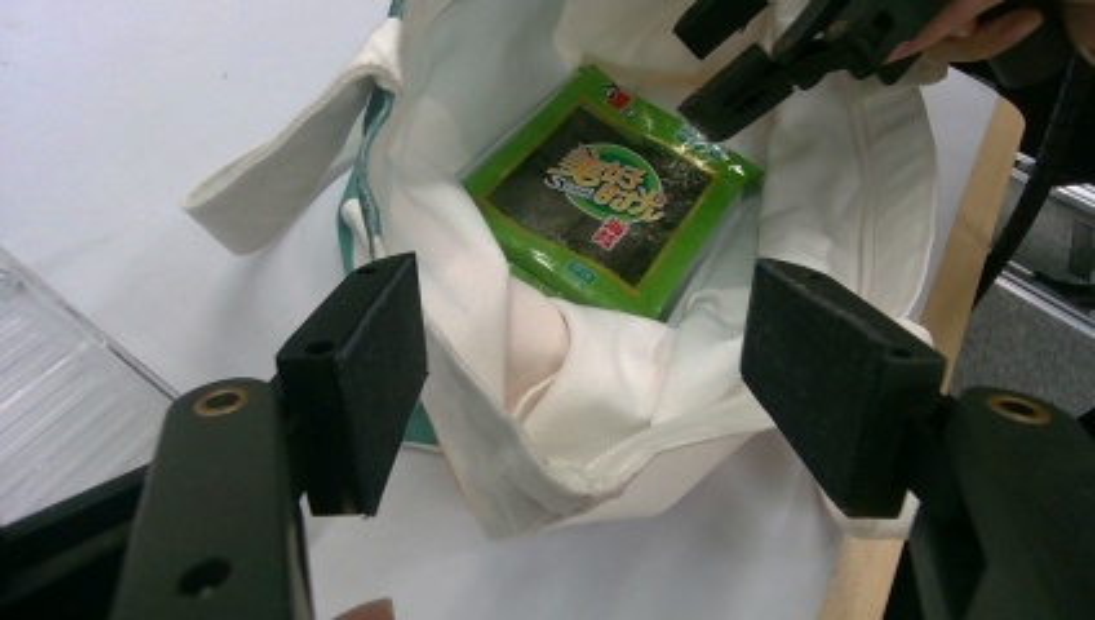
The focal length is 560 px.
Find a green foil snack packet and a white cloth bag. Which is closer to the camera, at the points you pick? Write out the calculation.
Green foil snack packet: at (605, 189), depth ≈ 27.1 cm
White cloth bag: at (590, 406), depth ≈ 19.0 cm
Compare the depths: 19.0 < 27.1
Closer to the camera: white cloth bag
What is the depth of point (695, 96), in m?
0.22
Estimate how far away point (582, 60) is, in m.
0.31
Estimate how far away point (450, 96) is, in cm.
22.5
